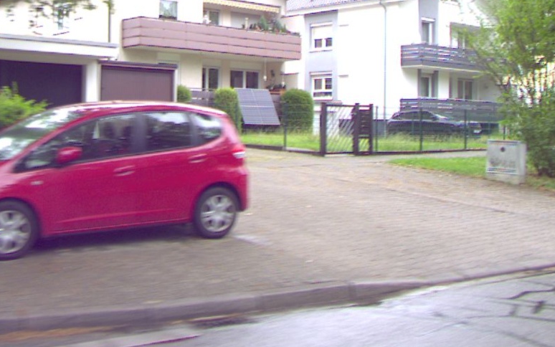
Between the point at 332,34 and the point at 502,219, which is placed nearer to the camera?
the point at 502,219

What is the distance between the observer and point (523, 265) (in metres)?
8.34

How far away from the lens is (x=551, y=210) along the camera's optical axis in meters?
12.6

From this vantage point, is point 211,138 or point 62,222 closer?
point 62,222

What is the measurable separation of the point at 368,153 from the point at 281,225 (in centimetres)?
1051

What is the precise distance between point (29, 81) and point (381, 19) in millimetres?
24531

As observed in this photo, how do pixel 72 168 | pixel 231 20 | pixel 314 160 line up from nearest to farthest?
pixel 72 168 < pixel 314 160 < pixel 231 20

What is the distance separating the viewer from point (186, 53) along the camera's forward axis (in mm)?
32099

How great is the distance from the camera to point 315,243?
8.32m

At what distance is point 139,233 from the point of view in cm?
805

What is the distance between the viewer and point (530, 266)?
27.4 ft

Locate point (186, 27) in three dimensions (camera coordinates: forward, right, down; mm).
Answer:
(30177, -3914, -6058)

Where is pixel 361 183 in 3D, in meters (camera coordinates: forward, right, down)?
(13.46, 1.46, 0.15)

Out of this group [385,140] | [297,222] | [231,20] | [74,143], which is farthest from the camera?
[231,20]

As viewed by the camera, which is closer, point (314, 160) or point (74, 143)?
point (74, 143)

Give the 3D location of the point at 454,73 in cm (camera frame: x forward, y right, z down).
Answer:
(4554, 1056, -592)

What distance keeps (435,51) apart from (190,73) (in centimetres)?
1424

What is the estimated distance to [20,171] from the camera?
6711mm

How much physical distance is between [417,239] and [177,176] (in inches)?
121

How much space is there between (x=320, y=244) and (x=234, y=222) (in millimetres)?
1166

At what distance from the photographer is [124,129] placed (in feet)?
25.7

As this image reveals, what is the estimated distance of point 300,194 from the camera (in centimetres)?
1156

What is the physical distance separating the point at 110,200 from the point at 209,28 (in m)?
24.7
